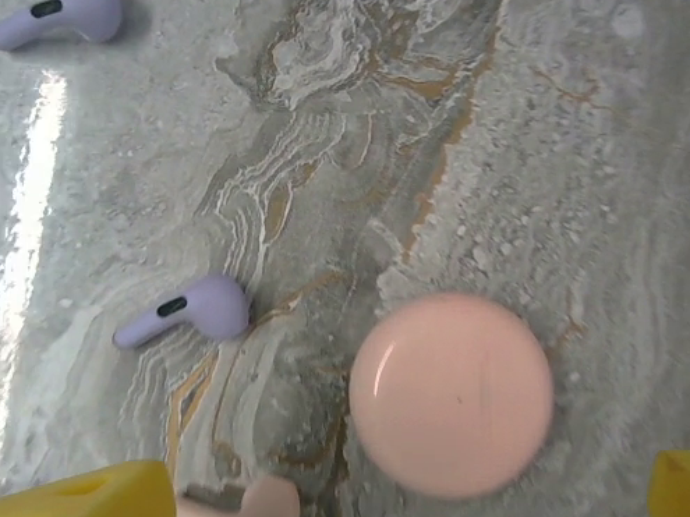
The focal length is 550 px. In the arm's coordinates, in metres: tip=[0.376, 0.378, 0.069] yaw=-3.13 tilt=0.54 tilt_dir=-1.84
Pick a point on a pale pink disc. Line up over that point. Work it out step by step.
Pale pink disc: pixel (452, 382)
Where the gripper would land: (385, 436)
Gap right in the image: about 0.016 m
Gap up in the image: about 0.012 m
Image right, in the arm's axes = (cos(yaw), sin(yaw)) = (cos(-3.13), sin(-3.13)) = (-1.000, -0.012)
Image up, in the arm's axes = (-sin(yaw), cos(yaw)) = (0.012, -1.000)
Move = gap right * image right + gap up * image up = 0.016 * (-1.000, -0.012) + 0.012 * (0.012, -1.000) = (-0.016, -0.012) m
Target = tip + move = (0.376, 0.378) + (-0.016, -0.012) = (0.360, 0.366) m
Length of the move = sqrt((-0.016)^2 + (-0.012)^2) = 0.02000 m
Lined up before moving (within 0.02 m)? 0.02000 >= 0.02, so no
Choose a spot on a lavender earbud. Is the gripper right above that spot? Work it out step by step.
Lavender earbud: pixel (213, 305)
Where the gripper would land: (385, 436)
Gap right in the image: about -0.040 m
Gap up in the image: about 0.030 m
Image right, in the arm's axes = (cos(yaw), sin(yaw)) = (cos(-3.13), sin(-3.13)) = (-1.000, -0.012)
Image up, in the arm's axes = (-sin(yaw), cos(yaw)) = (0.012, -1.000)
Move = gap right * image right + gap up * image up = -0.040 * (-1.000, -0.012) + 0.030 * (0.012, -1.000) = (0.040, -0.030) m
Target = tip + move = (0.376, 0.378) + (0.040, -0.030) = (0.416, 0.348) m
Length of the move = sqrt(0.040^2 + (-0.030)^2) = 0.050 m
Lined up (within 0.02 m)? 0.050 >= 0.02, so no
